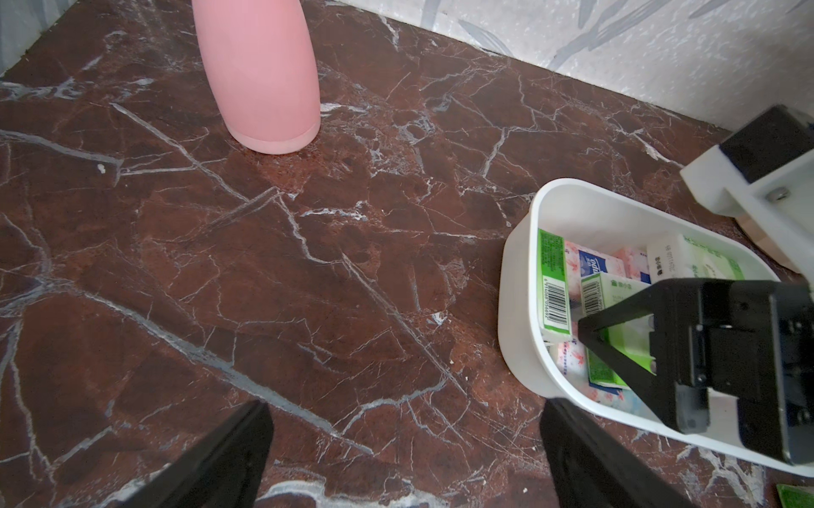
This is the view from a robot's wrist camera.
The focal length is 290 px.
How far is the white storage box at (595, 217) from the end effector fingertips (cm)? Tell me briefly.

roughly 24.9 centimetres

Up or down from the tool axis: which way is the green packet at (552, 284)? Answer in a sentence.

Go down.

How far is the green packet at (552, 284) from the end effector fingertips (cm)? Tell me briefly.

roughly 15.1 centimetres

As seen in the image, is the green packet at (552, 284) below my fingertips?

No.

